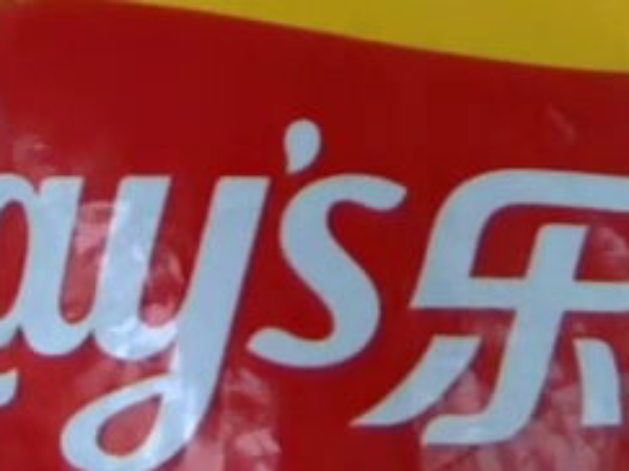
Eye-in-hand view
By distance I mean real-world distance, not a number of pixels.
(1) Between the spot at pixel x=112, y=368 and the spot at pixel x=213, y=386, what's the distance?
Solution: 0.7 centimeters
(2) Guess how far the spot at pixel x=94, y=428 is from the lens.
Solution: 5.6 centimeters
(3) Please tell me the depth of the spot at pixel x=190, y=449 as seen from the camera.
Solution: 5.6 centimeters
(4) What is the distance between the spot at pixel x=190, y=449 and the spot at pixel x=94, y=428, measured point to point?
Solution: 0.7 centimeters
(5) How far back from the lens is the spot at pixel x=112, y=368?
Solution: 5.5 centimeters
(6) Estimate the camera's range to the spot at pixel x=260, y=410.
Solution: 5.5 centimeters
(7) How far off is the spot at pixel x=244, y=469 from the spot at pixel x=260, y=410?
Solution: 0.4 centimeters
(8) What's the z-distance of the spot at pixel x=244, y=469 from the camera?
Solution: 5.6 centimeters
